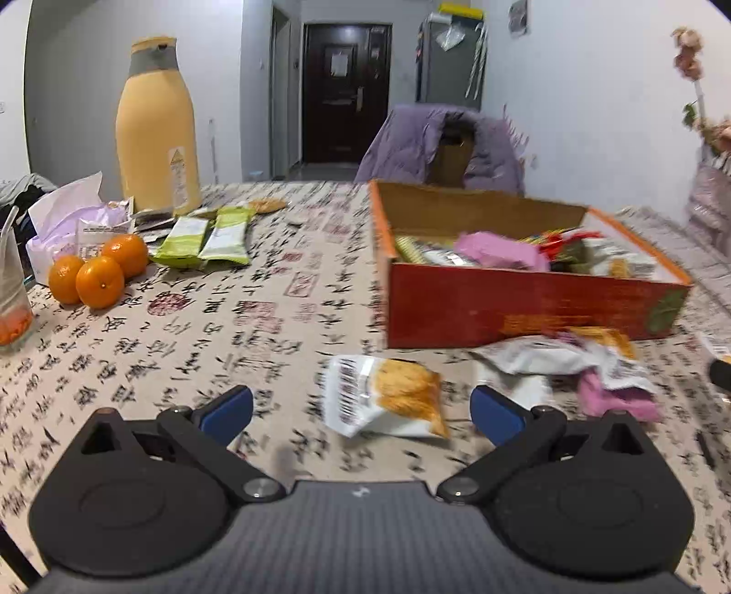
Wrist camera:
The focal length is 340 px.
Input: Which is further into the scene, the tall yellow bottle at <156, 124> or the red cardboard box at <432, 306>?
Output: tall yellow bottle
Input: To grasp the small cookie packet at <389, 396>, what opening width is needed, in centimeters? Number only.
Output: 6.6
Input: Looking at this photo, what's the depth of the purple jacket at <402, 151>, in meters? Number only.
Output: 1.110
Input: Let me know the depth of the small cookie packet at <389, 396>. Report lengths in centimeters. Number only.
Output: 18.6
